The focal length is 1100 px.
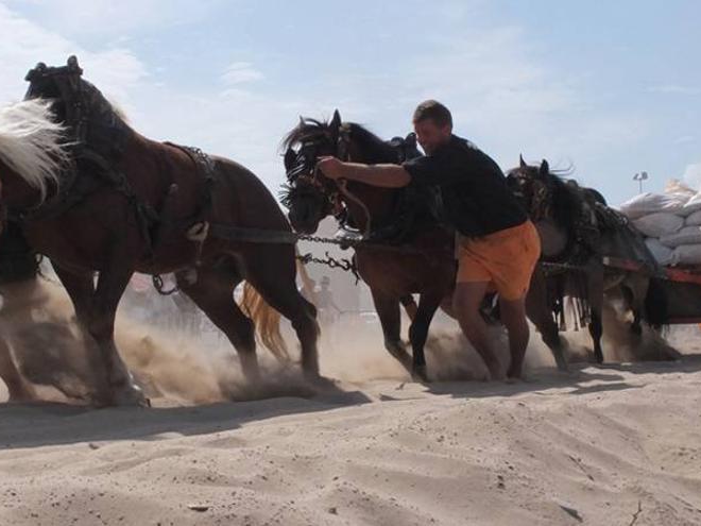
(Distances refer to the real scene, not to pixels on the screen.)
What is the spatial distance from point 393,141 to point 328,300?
242 inches

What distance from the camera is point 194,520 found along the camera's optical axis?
2712 millimetres

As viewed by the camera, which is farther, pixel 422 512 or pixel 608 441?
pixel 608 441

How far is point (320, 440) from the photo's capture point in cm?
376

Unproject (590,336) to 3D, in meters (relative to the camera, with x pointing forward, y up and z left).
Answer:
(11.35, -0.75, -2.45)

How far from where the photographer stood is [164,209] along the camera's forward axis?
605 centimetres

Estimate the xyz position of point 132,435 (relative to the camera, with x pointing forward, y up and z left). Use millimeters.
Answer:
(4234, -663, 841)

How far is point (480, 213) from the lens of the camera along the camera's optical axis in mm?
6764

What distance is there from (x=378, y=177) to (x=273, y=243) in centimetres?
106

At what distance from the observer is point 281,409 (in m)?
5.20

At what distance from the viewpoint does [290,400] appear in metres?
5.64

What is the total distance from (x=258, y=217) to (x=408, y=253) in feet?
3.50

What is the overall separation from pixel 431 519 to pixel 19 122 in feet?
10.2

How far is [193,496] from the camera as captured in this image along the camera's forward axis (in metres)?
2.85

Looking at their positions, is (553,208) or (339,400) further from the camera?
(553,208)

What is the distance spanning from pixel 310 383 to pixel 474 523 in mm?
3600

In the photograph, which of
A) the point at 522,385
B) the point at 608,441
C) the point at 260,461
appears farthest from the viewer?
the point at 522,385

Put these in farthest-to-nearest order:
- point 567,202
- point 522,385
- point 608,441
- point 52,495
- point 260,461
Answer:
point 567,202 → point 522,385 → point 608,441 → point 260,461 → point 52,495

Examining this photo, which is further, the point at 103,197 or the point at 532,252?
the point at 532,252

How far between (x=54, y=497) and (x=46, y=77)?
11.4ft

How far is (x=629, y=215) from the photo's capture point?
11.3m

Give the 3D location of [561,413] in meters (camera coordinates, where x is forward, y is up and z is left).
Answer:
(4.60, -0.63, -0.87)

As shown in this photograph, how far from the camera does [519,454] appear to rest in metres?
3.82
